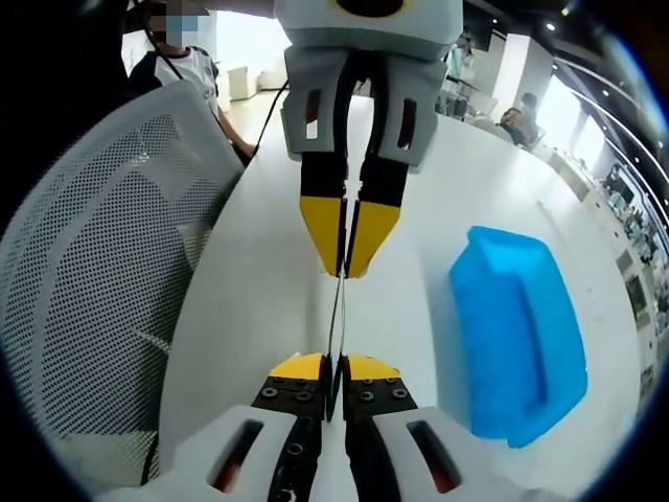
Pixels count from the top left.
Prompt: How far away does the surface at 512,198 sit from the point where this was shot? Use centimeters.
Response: 30.4 centimeters.

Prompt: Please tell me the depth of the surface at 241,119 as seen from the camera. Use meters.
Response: 2.267 meters.

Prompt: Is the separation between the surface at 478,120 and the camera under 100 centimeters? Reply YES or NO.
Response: NO.

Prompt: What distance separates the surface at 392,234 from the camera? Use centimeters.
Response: 21.0 centimeters.

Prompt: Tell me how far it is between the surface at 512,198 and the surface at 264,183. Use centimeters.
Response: 41.6 centimeters.

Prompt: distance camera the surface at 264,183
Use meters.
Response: 0.244 meters.

